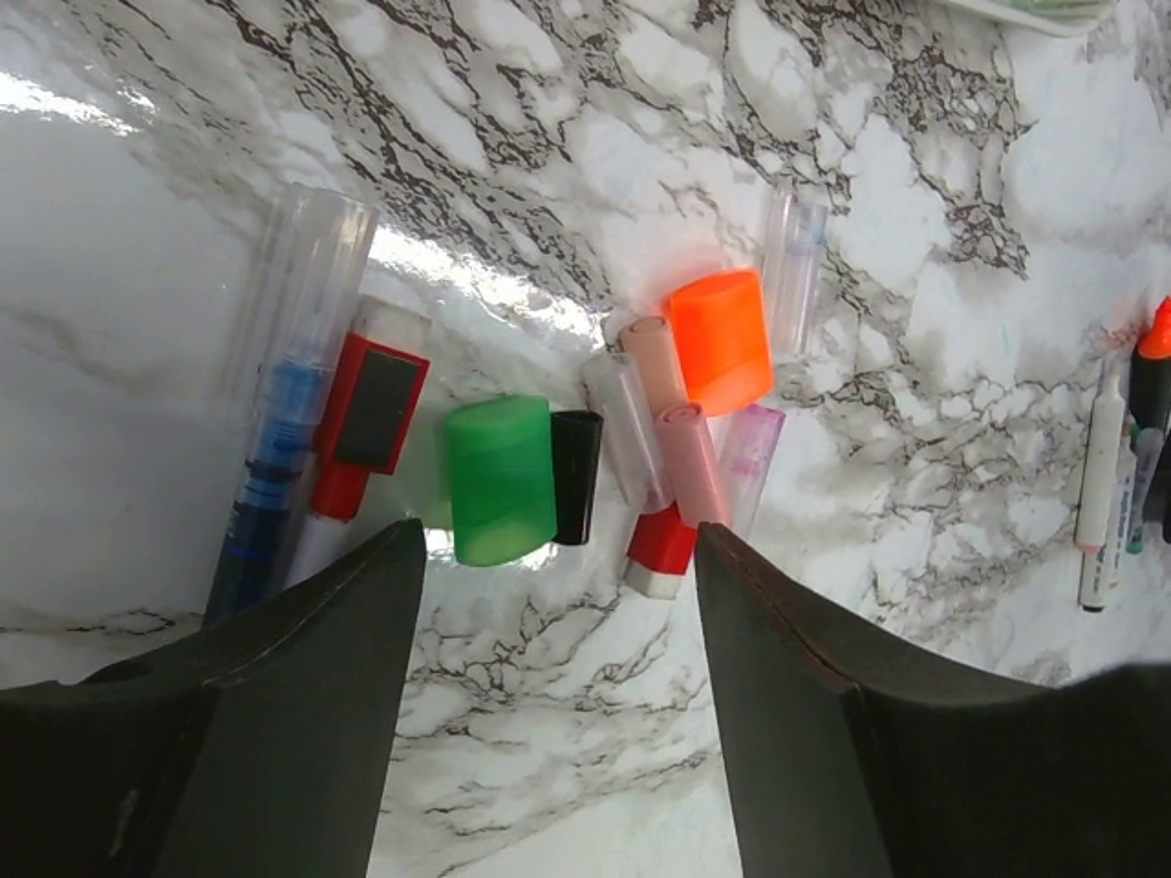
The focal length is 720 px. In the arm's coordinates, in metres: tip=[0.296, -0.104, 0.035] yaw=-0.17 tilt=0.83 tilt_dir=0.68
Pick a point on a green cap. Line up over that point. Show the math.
Green cap: at (498, 439)
Where the gripper would land: (545, 529)
Offset right in the image ≈ -0.010 m
Offset up in the image ≈ 0.021 m
Image right, in the arm's axes = (cos(yaw), sin(yaw)) = (cos(-0.17), sin(-0.17)) = (0.986, -0.169)
Image up, in the arm's axes = (-sin(yaw), cos(yaw)) = (0.169, 0.986)
Move = offset right × image right + offset up × image up = -0.010 × (0.986, -0.169) + 0.021 × (0.169, 0.986) = (-0.006, 0.022) m
Goal = tip + move = (0.296, -0.104) + (-0.006, 0.022) = (0.290, -0.082) m
Length of the move = √((-0.006)² + 0.022²) = 0.023 m
Lined up before the move (within 0.02 m)? 0.023 ≥ 0.02, so no
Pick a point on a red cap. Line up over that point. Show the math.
Red cap: at (665, 540)
Where the gripper would land: (545, 529)
Offset right in the image ≈ 0.039 m
Offset up in the image ≈ -0.015 m
Image right, in the arm's axes = (cos(yaw), sin(yaw)) = (cos(-0.17), sin(-0.17)) = (0.986, -0.169)
Image up, in the arm's axes = (-sin(yaw), cos(yaw)) = (0.169, 0.986)
Move = offset right × image right + offset up × image up = 0.039 × (0.986, -0.169) + (-0.015) × (0.169, 0.986) = (0.036, -0.021) m
Goal = tip + move = (0.296, -0.104) + (0.036, -0.021) = (0.332, -0.125) m
Length of the move = √(0.036² + (-0.021)²) = 0.042 m
Lined up before the move (within 0.02 m)? 0.042 ≥ 0.02, so no
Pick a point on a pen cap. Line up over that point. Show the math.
Pen cap: at (718, 311)
Where the gripper would land: (545, 529)
Offset right in the image ≈ 0.051 m
Offset up in the image ≈ 0.042 m
Image right, in the arm's axes = (cos(yaw), sin(yaw)) = (cos(-0.17), sin(-0.17)) = (0.986, -0.169)
Image up, in the arm's axes = (-sin(yaw), cos(yaw)) = (0.169, 0.986)
Move = offset right × image right + offset up × image up = 0.051 × (0.986, -0.169) + 0.042 × (0.169, 0.986) = (0.057, 0.033) m
Goal = tip + move = (0.296, -0.104) + (0.057, 0.033) = (0.353, -0.071) m
Length of the move = √(0.057² + 0.033²) = 0.066 m
Lined up before the move (within 0.02 m)? 0.066 ≥ 0.02, so no
